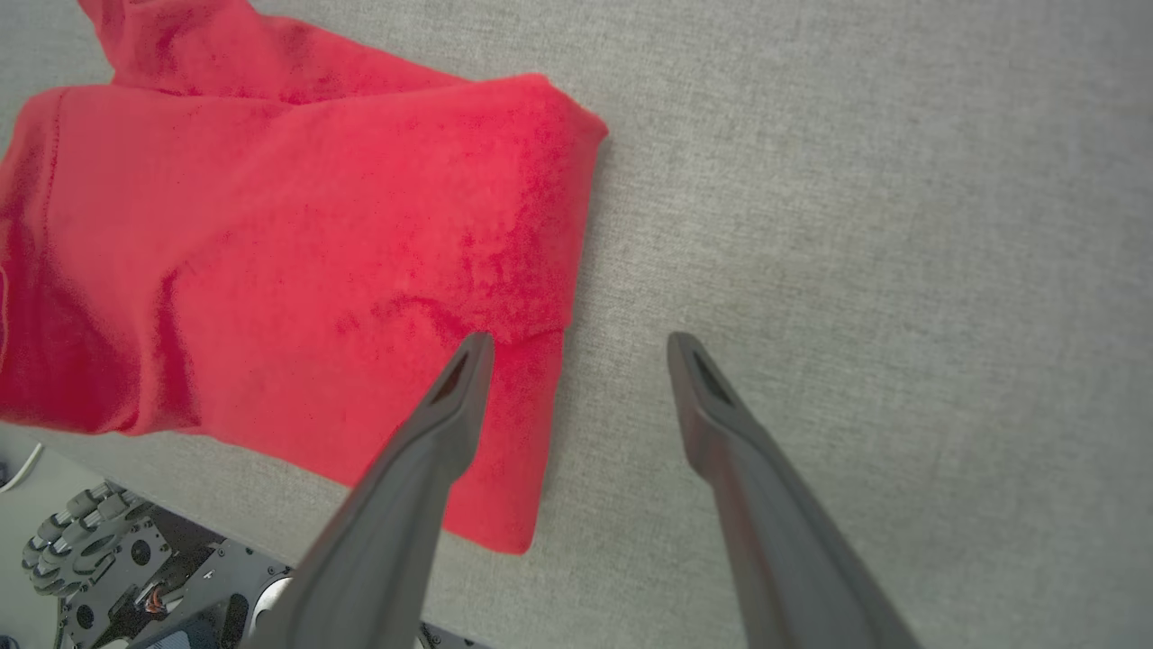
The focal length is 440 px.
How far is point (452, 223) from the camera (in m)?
0.127
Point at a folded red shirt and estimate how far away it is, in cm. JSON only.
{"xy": [269, 252], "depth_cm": 13.7}
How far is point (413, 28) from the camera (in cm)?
17.2
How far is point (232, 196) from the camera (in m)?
0.142
